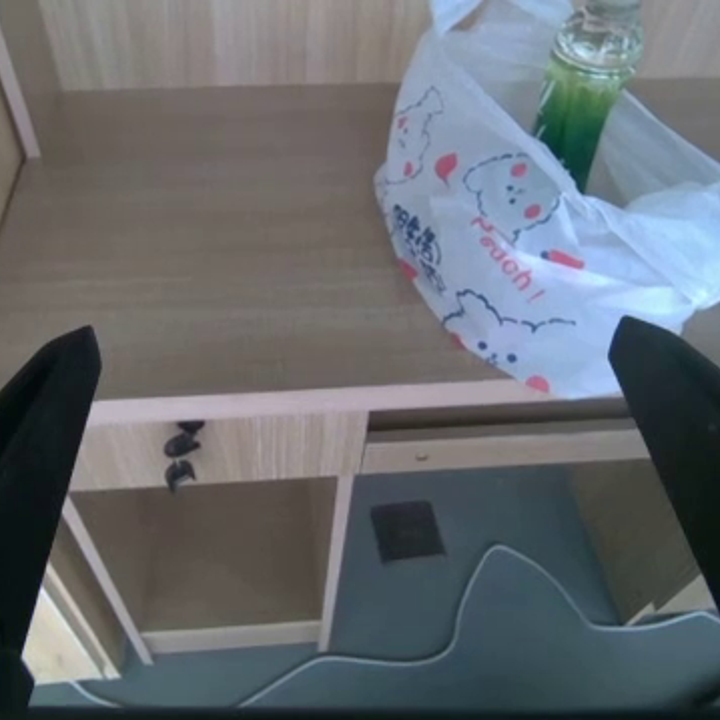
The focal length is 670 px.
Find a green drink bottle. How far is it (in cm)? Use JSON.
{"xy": [596, 53], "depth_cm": 48.4}
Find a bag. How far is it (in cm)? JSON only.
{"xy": [534, 259], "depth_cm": 42.7}
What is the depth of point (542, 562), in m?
1.122
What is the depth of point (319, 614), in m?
0.953
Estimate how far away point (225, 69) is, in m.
0.740
